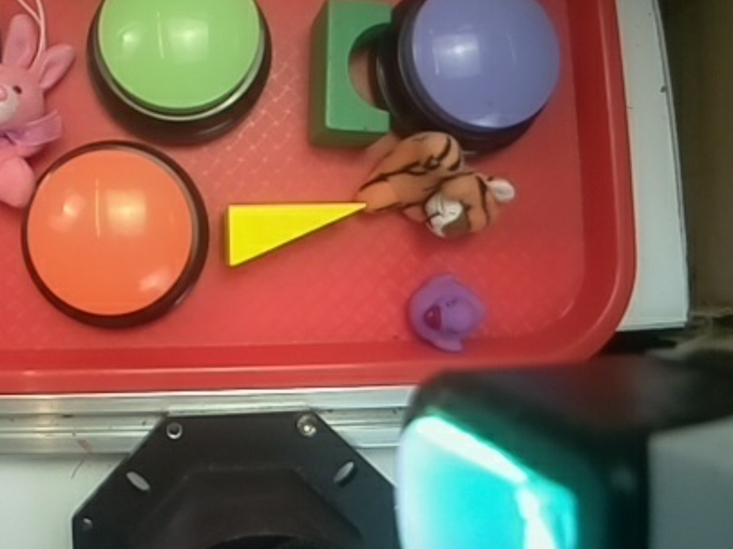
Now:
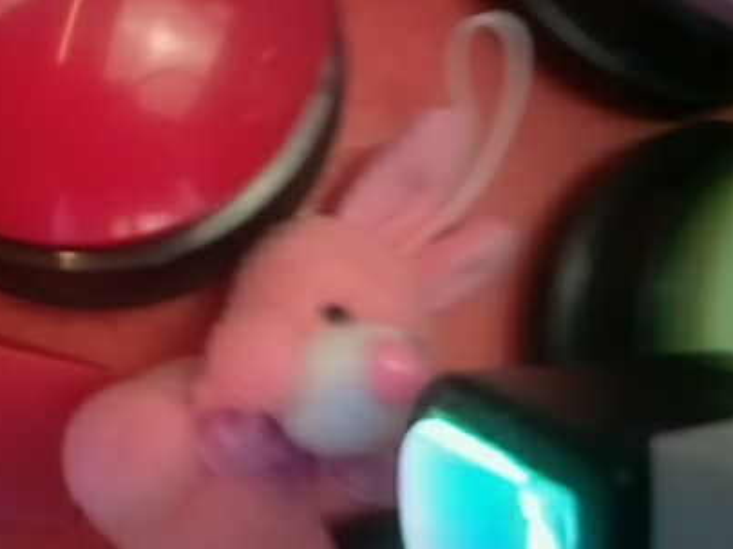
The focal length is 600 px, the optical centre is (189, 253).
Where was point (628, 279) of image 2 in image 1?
[96, 45]
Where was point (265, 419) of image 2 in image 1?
out of view
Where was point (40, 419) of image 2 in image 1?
out of view
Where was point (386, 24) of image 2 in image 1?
out of view
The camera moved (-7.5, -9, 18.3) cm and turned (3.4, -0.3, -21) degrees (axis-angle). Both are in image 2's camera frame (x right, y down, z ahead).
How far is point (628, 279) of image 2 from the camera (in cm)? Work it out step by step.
Same point in image 1: (96, 45)
Lens distortion: too large to triangulate
Estimated depth ≈ 8.8 cm
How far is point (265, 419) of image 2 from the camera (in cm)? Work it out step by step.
Same point in image 1: out of view, so can't triangulate
Estimated depth ≈ 7.0 cm
